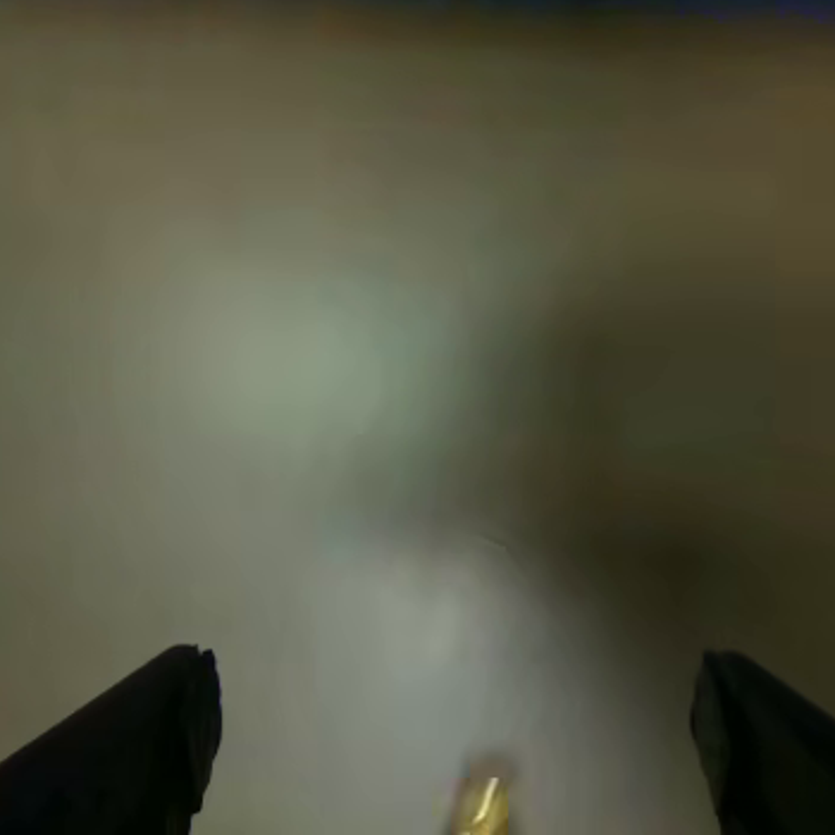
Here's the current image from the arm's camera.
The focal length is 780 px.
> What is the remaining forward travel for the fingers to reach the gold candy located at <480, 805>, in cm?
About 7.0 centimeters.
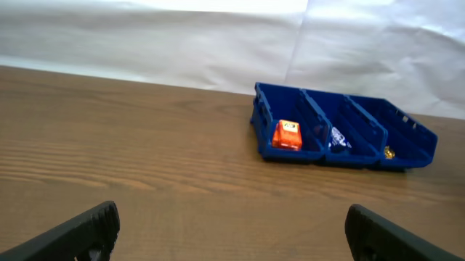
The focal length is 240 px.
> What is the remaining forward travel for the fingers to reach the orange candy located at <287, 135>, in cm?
About 28.0 centimeters.
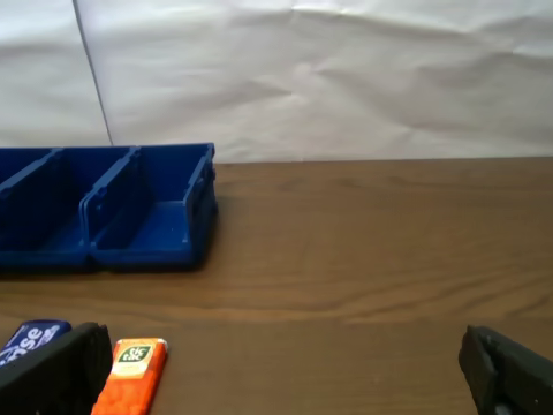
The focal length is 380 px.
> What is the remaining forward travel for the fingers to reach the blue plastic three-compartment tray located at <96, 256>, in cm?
About 22.6 centimeters.
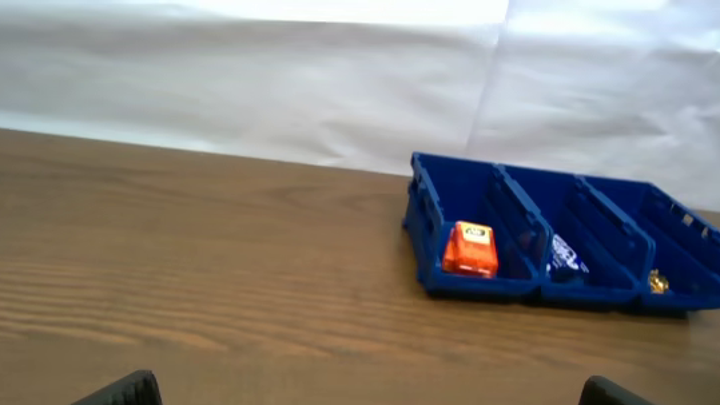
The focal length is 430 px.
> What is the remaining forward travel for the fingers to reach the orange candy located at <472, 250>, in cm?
About 28.0 centimeters.
